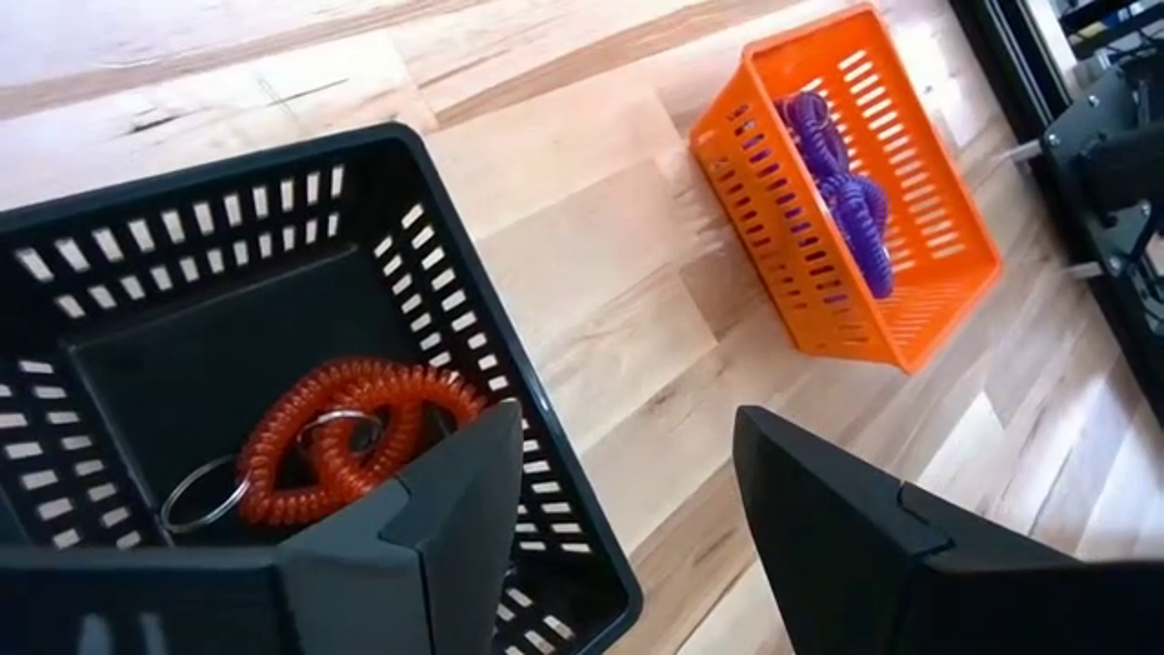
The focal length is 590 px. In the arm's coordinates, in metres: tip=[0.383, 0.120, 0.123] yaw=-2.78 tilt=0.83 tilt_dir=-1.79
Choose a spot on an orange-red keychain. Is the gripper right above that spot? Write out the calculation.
Orange-red keychain: pixel (337, 437)
Spot straight below the gripper: (445, 477)
Error right in the picture ≈ -0.039 m
Error up in the picture ≈ 0.009 m
Picture right, in the arm's axes = (cos(yaw), sin(yaw)) = (cos(-2.78), sin(-2.78)) = (-0.935, -0.354)
Picture up, in the arm's axes = (-sin(yaw), cos(yaw)) = (0.354, -0.935)
Move = error right × picture right + error up × picture up = -0.039 × (-0.935, -0.354) + 0.009 × (0.354, -0.935) = (0.040, 0.005) m
New position = tip + move = (0.383, 0.120) + (0.040, 0.005) = (0.423, 0.125) m
Distance to move = √(0.040² + 0.005²) = 0.040 m
Lined up (within 0.02 m)? 0.040 ≥ 0.02, so no
